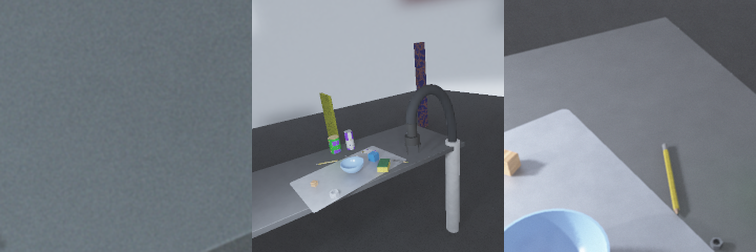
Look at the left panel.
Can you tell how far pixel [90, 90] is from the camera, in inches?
I'd estimate 5in.
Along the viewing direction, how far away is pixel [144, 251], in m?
Around 0.14m.
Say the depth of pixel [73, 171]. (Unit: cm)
About 13cm from the camera.
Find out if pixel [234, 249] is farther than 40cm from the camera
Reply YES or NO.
YES
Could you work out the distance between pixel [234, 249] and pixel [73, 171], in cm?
Roughly 84cm.
